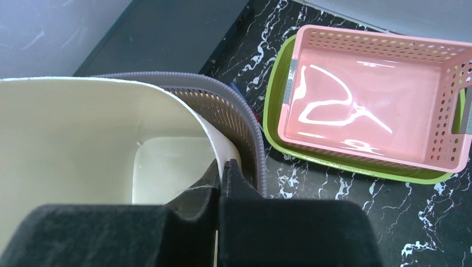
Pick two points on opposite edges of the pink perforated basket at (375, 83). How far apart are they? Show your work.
Real size ≈ 22.0 cm
Opposite edges: (371, 162), (386, 34)
Size in pixels = √((386 − 371)² + (162 − 34)²) = 129 px
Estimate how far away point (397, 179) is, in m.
0.42
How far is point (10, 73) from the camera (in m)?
0.51
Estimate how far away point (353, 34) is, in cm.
41.9
